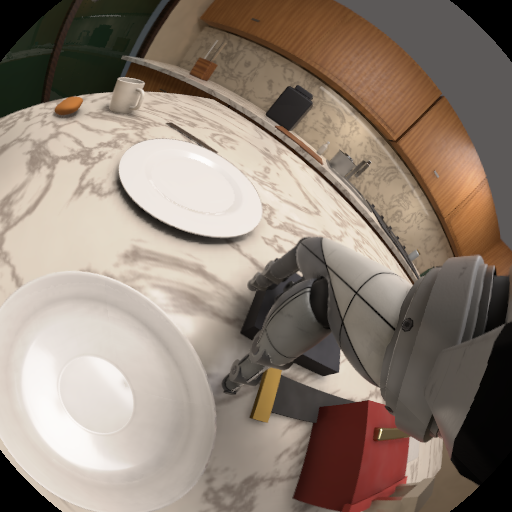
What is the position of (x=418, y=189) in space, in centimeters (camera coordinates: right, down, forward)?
(207.3, -84.8, 175.1)

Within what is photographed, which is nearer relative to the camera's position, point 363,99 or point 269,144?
point 269,144

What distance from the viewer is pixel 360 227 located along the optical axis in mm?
965

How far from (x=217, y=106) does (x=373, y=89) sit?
1647mm

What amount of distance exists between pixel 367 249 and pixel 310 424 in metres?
0.794

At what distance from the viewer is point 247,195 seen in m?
0.374

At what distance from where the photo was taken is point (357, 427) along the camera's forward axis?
0.427 feet

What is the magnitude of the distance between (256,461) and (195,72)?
2.396 metres

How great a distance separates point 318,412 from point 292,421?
0.141ft

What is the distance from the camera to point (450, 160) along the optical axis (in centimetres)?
121.7

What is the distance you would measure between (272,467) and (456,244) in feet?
10.939

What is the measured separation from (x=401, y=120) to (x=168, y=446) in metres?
2.503

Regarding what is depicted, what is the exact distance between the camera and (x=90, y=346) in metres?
0.105

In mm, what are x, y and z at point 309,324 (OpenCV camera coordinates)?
(24, 31, 81)

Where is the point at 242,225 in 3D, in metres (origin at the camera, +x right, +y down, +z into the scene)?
(-0.021, -0.049, 0.305)

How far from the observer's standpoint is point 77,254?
5.56 inches

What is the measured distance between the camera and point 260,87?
1.638m

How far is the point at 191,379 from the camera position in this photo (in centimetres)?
12.0

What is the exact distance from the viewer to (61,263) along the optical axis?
0.408ft

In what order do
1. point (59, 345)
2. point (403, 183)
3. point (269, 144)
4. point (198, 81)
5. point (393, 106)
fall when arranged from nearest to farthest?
point (59, 345)
point (269, 144)
point (198, 81)
point (393, 106)
point (403, 183)

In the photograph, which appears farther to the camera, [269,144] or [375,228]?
[375,228]

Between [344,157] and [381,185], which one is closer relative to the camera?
[344,157]

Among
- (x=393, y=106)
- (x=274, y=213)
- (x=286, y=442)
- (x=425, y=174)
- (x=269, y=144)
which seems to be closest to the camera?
(x=286, y=442)
